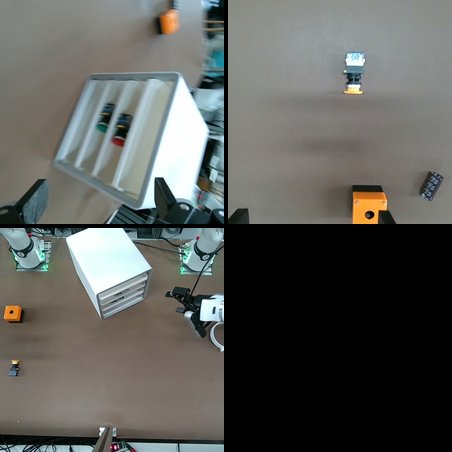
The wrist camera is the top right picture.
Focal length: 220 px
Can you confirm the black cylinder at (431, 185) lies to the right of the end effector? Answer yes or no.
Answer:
Yes.
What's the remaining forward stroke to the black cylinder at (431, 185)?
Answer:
Around 0.325 metres.
